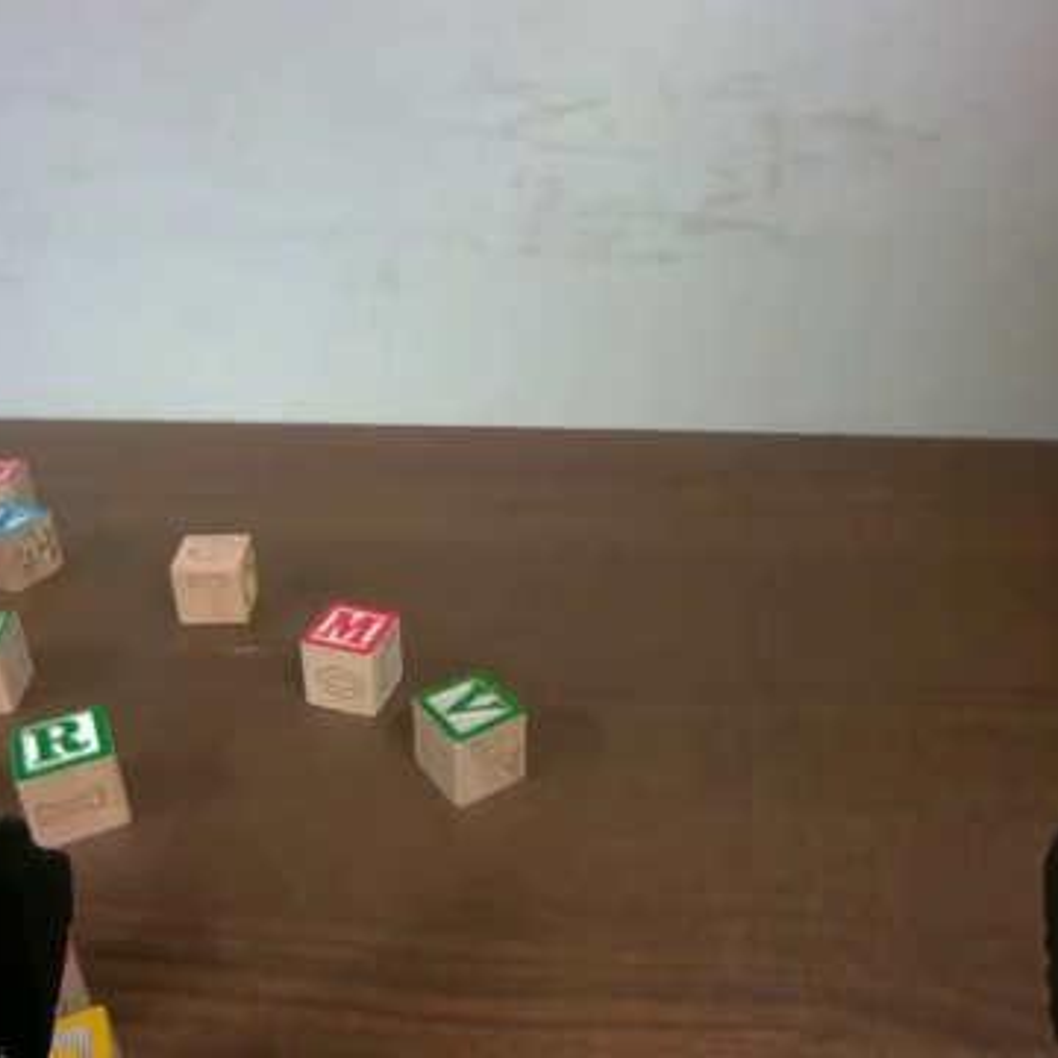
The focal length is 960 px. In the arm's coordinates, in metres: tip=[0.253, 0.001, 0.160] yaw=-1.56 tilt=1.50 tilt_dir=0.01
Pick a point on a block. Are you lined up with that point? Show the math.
Block: at (468, 715)
Where the gripper would land if lowered vertically: below the picture
Error right in the picture: about -0.016 m
Error up in the picture: about 0.192 m
Picture right, in the arm's axes = (cos(yaw), sin(yaw)) = (cos(-1.56), sin(-1.56)) = (0.011, -1.000)
Picture up, in the arm's axes = (-sin(yaw), cos(yaw)) = (1.000, 0.011)
Move = error right * picture right + error up * picture up = -0.016 * (0.011, -1.000) + 0.192 * (1.000, 0.011) = (0.192, 0.018) m
Target = tip + move = (0.253, 0.001) + (0.192, 0.018) = (0.445, 0.019) m
Length of the move = sqrt(0.192^2 + 0.018^2) = 0.193 m
Lined up (within 0.02 m)? 0.193 >= 0.02, so no
